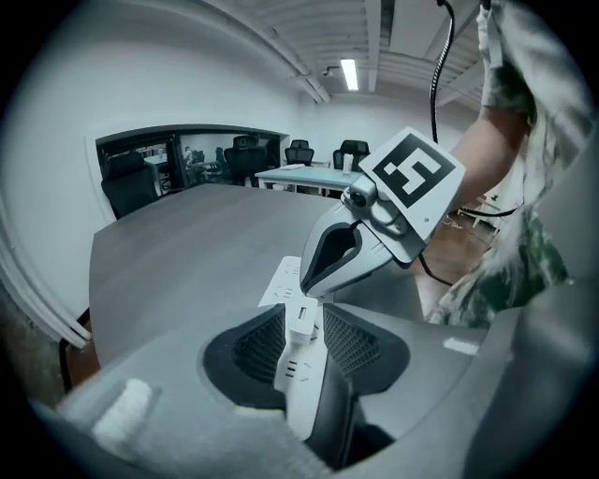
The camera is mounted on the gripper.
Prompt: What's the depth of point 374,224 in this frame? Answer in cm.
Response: 12.9cm.

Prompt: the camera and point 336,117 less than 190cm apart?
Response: No

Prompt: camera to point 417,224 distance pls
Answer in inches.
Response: Roughly 3.4in.

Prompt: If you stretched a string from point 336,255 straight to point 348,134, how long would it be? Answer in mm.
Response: They're about 3604mm apart.

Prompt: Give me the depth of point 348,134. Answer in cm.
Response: Its depth is about 271.0cm.

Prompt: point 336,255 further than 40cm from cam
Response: No

